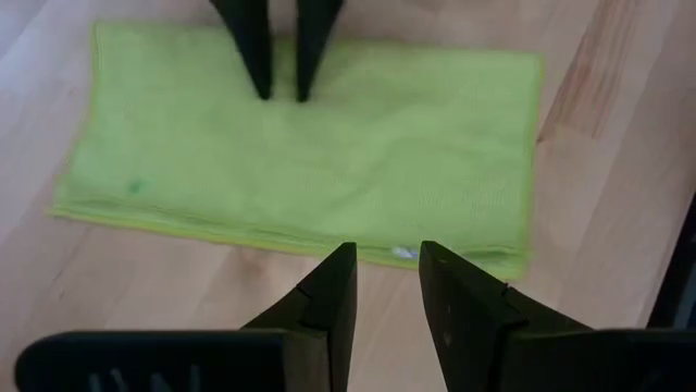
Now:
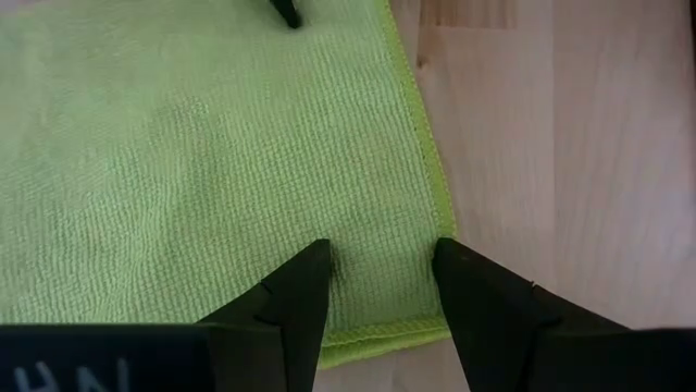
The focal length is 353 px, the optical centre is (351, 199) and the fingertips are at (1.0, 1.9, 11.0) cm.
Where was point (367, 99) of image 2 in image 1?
[502, 153]
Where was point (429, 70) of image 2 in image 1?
[542, 145]
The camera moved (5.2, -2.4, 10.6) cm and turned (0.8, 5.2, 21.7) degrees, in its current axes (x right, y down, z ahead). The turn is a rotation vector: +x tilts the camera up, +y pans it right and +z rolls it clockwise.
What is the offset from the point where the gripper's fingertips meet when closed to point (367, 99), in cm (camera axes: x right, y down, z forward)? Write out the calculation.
Same point in image 1: (502, 153)
Lens distortion: small
Corrected for the turn = (502, 153) rotated by (-0.8, -5.2, -21.7) degrees = (440, 114)
Disparity in x = 440 − 367 = 73 px
Pixels from centre = 440 − 351 = 89 px
Depth = (focal length × move right − pixels from centre × move ahead) ÷ disparity = (353 × 5.2 − 89 × 10.6) ÷ 73 = (1835.6 − 943.4) ÷ 73 = 892.2 ÷ 73 = 12.2 cm
Right of the camera = (x − centre x) × depth ÷ focal length = (367 − 351) × 12.2 ÷ 353 = 0.6 cm
Down from the camera = (y − centre y) × depth ÷ focal length = (99 − 199) × 12.2 ÷ 353 = -3.5 cm
From the fingertips = (right, down, depth) − fingertips = (0.6, -3.5, 12.2) − (1.0, 1.9, 11.0) = (-0.4, -5.4, 1.2) cm
Would the fingertips close on that exact spot? no
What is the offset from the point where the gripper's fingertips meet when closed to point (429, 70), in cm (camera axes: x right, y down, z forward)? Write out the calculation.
Same point in image 1: (542, 145)
Lens distortion: small
Corrected for the turn = (542, 145) rotated by (-0.8, -5.2, -21.7) degrees = (472, 94)
Disparity in x = 472 − 429 = 43 px
Pixels from centre = 472 − 351 = 121 px
Depth = (focal length × move right − pixels from centre × move ahead) ÷ disparity = (353 × 5.2 − 121 × 10.6) ÷ 43 = (1835.6 − 1282.6) ÷ 43 = 553 ÷ 43 = 12.9 cm
Right of the camera = (x − centre x) × depth ÷ focal length = (429 − 351) × 12.9 ÷ 353 = 2.9 cm
Down from the camera = (y − centre y) × depth ÷ focal length = (70 − 199) × 12.9 ÷ 353 = -4.7 cm
From the fingertips = (right, down, depth) − fingertips = (2.9, -4.7, 12.9) − (1.0, 1.9, 11.0) = (1.9, -6.6, 1.9) cm
Would the fingertips close on that exact spot? no
